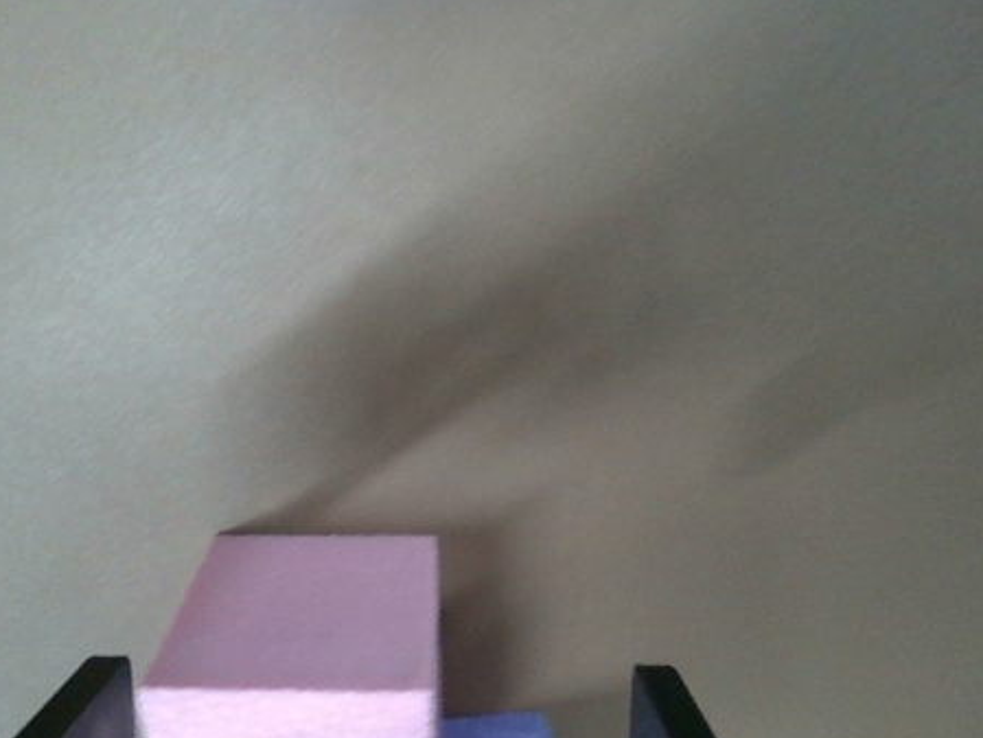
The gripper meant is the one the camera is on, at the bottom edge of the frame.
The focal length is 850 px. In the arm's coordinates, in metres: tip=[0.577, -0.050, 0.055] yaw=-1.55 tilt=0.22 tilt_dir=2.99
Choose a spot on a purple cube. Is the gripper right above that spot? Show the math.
Purple cube: pixel (303, 730)
Where the gripper would land: (387, 677)
Gap right in the picture ≈ -0.017 m
Gap up in the picture ≈ -0.008 m
Picture right, in the arm's axes = (cos(yaw), sin(yaw)) = (cos(-1.55), sin(-1.55)) = (0.021, -1.000)
Picture up, in the arm's axes = (-sin(yaw), cos(yaw)) = (1.000, 0.021)
Move = gap right × picture right + gap up × picture up = -0.017 × (0.021, -1.000) + (-0.008) × (1.000, 0.021) = (-0.008, 0.017) m
Target = tip + move = (0.577, -0.050) + (-0.008, 0.017) = (0.569, -0.033) m
Distance to move = √((-0.008)² + 0.017²) = 0.019 m
Lined up (within 0.02 m)? 0.019 < 0.02, so yes
